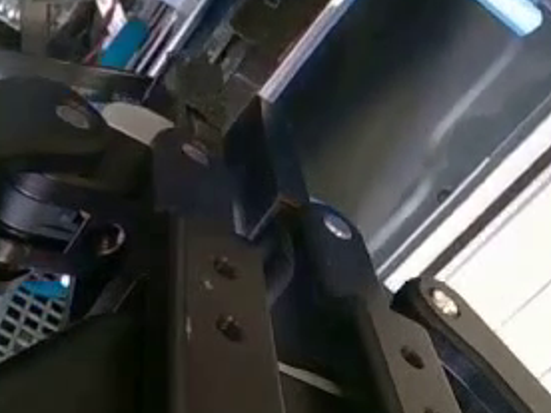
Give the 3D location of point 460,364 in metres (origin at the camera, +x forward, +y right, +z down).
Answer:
(0.112, 0.025, 0.021)

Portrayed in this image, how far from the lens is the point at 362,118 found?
24.4cm

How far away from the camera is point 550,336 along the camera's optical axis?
0.405 m

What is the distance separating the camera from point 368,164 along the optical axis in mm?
226

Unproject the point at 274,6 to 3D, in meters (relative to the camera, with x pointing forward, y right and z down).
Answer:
(0.156, 0.000, -0.040)

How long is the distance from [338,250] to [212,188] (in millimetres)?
21

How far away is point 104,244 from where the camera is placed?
0.358 ft

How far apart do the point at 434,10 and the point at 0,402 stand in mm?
198

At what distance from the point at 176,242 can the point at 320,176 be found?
156 mm

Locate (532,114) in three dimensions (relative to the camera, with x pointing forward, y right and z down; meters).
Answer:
(0.170, 0.053, -0.019)

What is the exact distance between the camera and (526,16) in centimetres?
15.6

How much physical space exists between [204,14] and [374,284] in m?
0.085

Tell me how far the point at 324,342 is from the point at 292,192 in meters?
0.031

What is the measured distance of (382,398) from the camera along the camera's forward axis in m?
0.087

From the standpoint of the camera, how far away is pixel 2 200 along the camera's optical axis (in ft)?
0.327

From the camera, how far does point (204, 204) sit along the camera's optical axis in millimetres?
106

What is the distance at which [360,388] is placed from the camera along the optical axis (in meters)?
0.091
